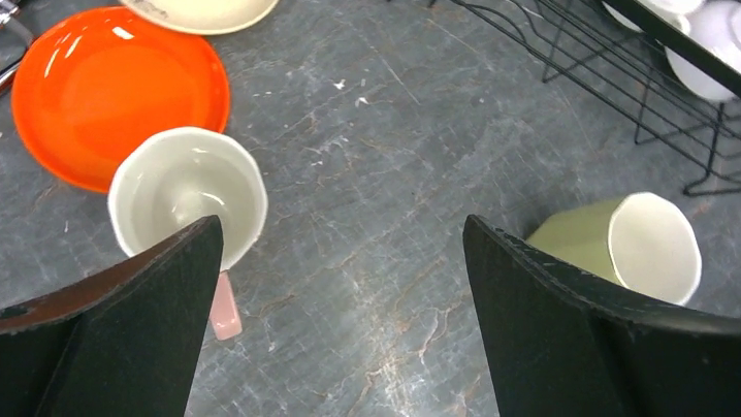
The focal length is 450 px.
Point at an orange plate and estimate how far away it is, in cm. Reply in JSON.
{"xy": [121, 81], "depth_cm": 34.6}
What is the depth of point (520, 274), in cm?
10.1
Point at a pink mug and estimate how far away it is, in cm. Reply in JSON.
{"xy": [188, 179], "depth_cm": 27.3}
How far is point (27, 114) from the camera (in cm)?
31.6
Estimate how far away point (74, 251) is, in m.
0.319
